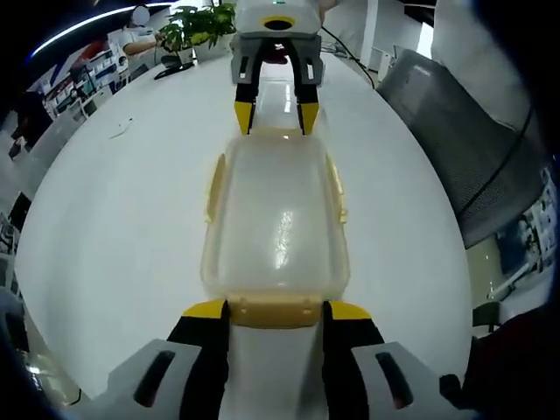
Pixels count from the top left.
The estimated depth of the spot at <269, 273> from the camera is 13.4 cm.
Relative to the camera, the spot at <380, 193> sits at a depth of 17.8 cm.
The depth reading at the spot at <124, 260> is 13.7 cm.
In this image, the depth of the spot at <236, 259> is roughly 14.0 cm.
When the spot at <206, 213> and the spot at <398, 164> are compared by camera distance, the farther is the spot at <398, 164>.
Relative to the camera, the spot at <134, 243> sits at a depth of 14.7 cm.
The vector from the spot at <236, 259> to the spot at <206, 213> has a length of 4.8 cm.
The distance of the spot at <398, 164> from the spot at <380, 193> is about 7.4 cm.
